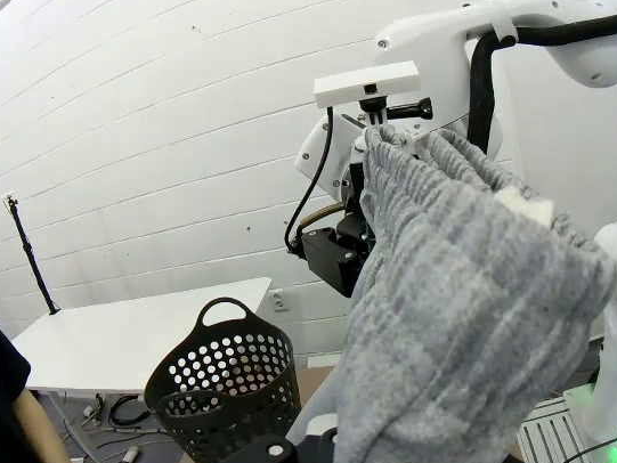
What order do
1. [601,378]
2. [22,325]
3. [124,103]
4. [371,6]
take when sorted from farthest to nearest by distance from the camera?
[22,325], [124,103], [371,6], [601,378]

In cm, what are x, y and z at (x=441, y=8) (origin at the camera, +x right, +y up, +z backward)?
(53.5, 89.7, -143.0)

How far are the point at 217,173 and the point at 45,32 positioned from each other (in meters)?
1.240

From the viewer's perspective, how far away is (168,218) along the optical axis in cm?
181.6

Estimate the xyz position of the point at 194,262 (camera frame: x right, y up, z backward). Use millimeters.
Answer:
(-529, -143, -1860)

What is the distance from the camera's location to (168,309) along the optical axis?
1.312 metres

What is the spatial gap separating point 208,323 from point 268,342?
20.28 inches

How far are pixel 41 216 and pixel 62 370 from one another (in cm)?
122.5

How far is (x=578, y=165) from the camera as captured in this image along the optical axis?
1463 millimetres

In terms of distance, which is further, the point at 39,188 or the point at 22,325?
the point at 22,325

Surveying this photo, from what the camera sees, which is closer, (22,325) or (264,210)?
(264,210)

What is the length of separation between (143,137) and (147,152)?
0.237ft

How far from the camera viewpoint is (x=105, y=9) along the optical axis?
1589 mm

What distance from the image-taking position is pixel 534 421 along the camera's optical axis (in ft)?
2.275

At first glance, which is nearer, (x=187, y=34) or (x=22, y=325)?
(x=187, y=34)

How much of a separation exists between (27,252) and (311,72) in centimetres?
150.5

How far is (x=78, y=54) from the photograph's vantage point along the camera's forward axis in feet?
5.450

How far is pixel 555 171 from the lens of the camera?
1491 mm

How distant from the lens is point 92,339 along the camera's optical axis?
122.6 centimetres

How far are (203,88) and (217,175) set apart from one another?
381 mm

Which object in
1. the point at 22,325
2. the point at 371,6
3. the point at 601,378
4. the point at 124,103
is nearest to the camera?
the point at 601,378

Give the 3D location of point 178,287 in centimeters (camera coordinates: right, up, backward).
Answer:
(-63.0, -27.1, -191.7)

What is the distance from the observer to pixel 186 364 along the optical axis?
2.169 ft
